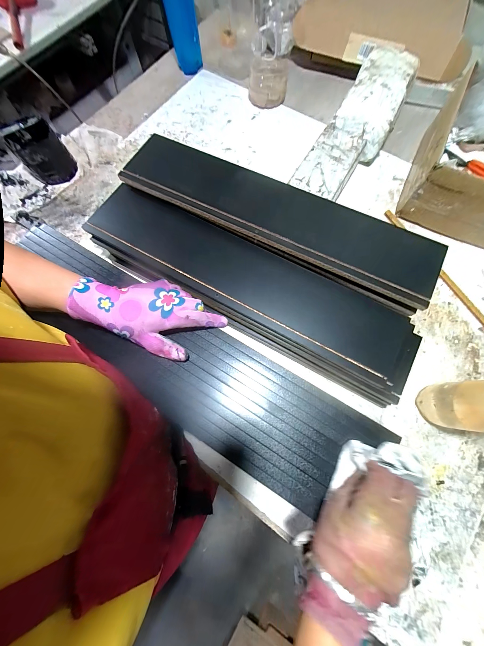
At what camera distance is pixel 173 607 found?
0.98 metres

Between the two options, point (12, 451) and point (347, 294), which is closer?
point (12, 451)

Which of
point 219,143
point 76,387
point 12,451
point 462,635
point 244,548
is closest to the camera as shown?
point 12,451

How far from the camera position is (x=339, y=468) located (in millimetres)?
253

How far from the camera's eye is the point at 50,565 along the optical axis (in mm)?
129

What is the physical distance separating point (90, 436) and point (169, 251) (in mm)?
348

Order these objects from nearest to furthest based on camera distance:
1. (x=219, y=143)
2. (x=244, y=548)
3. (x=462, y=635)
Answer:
1. (x=462, y=635)
2. (x=219, y=143)
3. (x=244, y=548)

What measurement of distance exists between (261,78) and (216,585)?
189.8 cm

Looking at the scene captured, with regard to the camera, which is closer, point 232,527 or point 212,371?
point 212,371

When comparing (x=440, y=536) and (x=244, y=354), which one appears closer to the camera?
(x=244, y=354)

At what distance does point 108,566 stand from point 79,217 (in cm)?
66.8

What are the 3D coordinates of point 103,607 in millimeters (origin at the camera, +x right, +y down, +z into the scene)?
(-90, 186, 138)

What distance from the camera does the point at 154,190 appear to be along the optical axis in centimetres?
46.0

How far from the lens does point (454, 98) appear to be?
46.6 centimetres

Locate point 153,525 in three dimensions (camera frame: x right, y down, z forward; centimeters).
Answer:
(-8.2, 19.0, 20.1)

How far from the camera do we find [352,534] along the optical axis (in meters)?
0.19

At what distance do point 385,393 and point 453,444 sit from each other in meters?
0.17

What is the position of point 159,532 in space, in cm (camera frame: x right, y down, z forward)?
(-7.9, 20.1, 20.5)

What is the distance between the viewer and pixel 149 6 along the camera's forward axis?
1.35 m

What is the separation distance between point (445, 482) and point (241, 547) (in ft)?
3.60

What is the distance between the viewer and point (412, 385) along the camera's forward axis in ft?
1.34

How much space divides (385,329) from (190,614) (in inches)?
60.48

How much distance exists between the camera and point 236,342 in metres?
0.31
